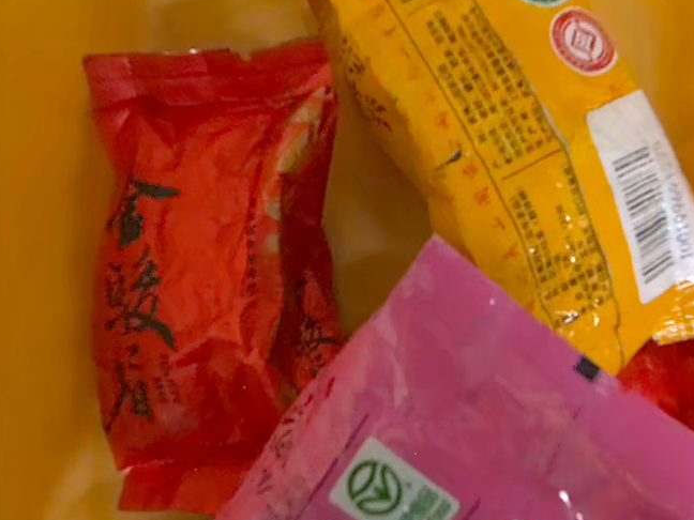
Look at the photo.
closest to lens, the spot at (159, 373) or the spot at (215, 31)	The spot at (159, 373).
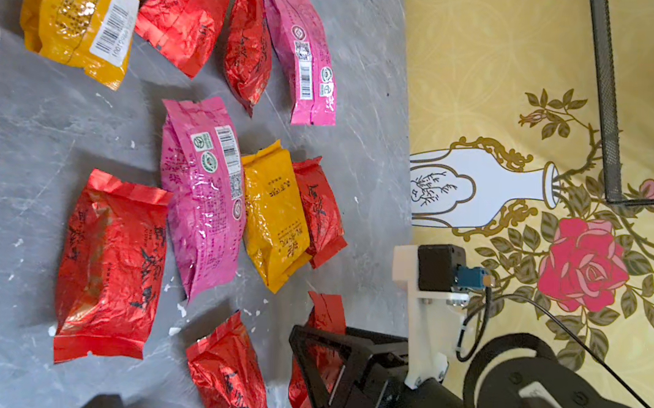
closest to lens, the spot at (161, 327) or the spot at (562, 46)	The spot at (161, 327).
